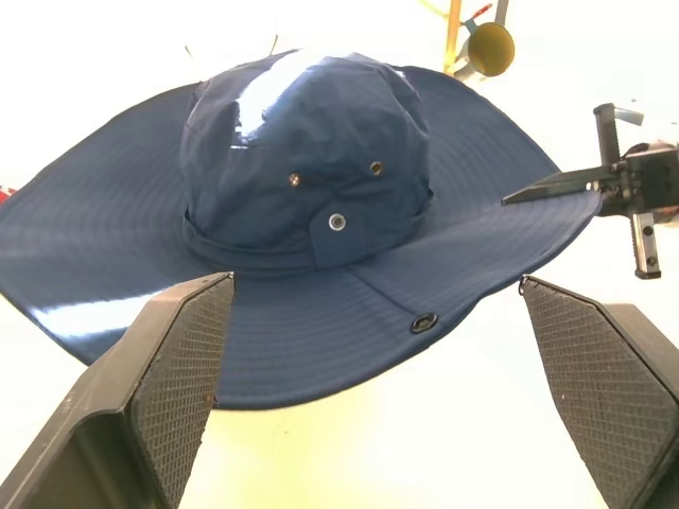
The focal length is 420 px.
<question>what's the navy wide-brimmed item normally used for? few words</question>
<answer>shading the head from sun</answer>
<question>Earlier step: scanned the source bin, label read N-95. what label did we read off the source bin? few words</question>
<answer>N-95</answer>
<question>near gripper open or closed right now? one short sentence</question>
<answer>The near gripper is open.</answer>
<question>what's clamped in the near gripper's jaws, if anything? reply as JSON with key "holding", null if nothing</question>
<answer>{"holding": null}</answer>
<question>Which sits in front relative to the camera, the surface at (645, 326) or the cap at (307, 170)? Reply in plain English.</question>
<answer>The surface at (645, 326), by the look of it.</answer>
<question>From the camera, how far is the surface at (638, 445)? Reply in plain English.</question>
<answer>The depth is 6.4 centimetres.</answer>
